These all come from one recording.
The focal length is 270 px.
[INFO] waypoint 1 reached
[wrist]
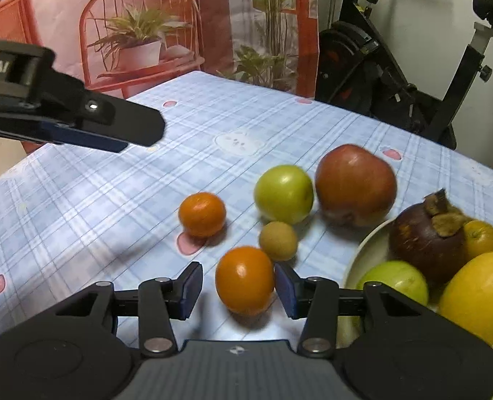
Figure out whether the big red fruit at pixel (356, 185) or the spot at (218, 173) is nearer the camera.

The big red fruit at pixel (356, 185).

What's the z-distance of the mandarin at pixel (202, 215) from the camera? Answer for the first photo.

19.4 cm.

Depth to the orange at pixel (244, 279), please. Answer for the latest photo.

13.3 cm.

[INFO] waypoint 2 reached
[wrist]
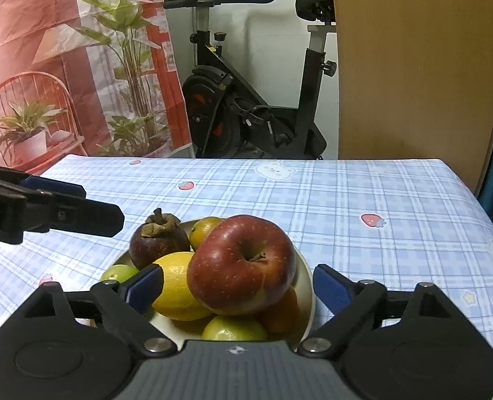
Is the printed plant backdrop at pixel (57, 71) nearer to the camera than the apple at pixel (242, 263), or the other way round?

The apple.

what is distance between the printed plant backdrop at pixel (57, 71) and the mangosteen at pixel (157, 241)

98.1 cm.

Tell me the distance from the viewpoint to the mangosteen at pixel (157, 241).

22.4 cm.

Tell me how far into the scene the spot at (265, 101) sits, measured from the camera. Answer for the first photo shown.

41.7 cm.

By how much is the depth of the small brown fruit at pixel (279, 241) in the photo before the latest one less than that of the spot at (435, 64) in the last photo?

15.0 cm.

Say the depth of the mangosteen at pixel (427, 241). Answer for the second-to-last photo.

13.5 cm.

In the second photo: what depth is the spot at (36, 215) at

10.0 cm.

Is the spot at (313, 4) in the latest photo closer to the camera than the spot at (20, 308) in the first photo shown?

No.

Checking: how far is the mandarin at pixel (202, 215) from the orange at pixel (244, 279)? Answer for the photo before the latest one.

7.4 cm.

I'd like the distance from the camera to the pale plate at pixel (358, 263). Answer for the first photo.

15.9 cm.

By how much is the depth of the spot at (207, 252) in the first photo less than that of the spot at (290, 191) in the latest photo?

15.9 cm.

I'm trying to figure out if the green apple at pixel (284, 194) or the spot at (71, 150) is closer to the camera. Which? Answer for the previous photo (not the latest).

The green apple at pixel (284, 194).

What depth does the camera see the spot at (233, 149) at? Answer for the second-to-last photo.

30.9 cm.

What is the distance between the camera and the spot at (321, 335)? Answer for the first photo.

6.1 cm.

